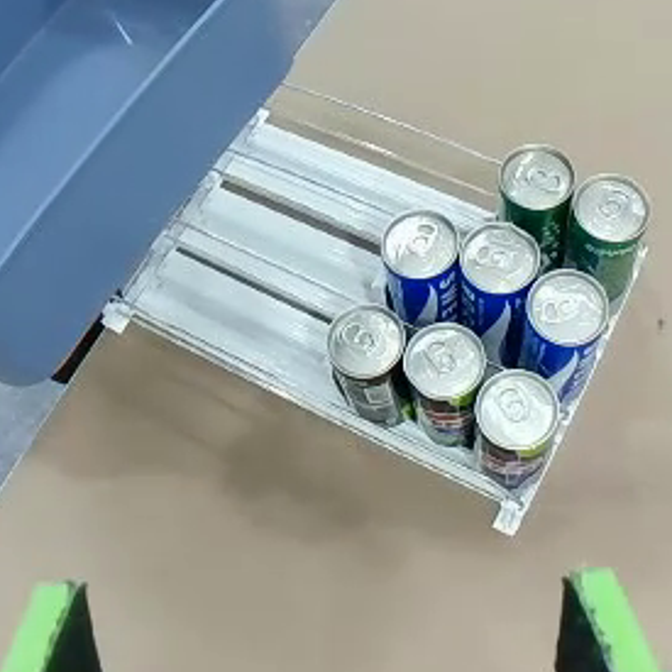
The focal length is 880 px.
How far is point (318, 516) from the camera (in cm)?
64.4
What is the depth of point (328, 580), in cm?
62.5
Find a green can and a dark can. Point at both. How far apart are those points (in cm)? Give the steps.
Green can: at (609, 216), depth ≈ 54.9 cm
Dark can: at (565, 306), depth ≈ 53.1 cm
Offset in the image plane ≈ 6.9 cm
Depth offset = 54.9 - 53.1 = 1.8 cm
Total distance = sqrt(offset in the image plane^2 + depth offset^2) = sqrt(6.9^2 + 1.8^2) = 7.1 cm
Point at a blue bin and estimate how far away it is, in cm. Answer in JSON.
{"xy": [50, 103], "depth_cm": 57.4}
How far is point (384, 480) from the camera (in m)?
0.65
